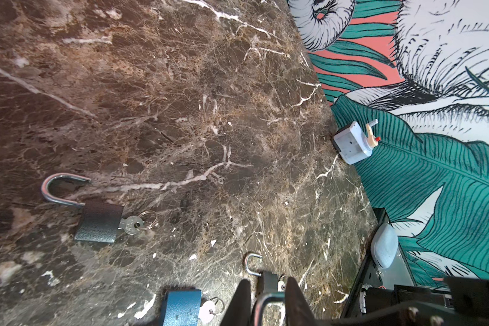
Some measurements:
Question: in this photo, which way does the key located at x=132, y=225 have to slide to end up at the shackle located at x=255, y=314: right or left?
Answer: Right.

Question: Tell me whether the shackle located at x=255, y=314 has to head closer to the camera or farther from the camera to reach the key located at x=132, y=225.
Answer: Farther.

